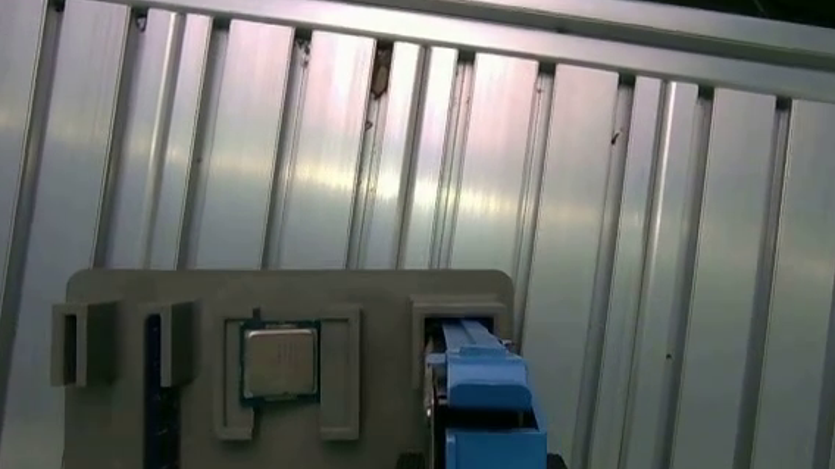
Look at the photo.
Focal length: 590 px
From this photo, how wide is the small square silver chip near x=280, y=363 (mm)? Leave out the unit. 31
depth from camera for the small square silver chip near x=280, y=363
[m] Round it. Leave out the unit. 0.26
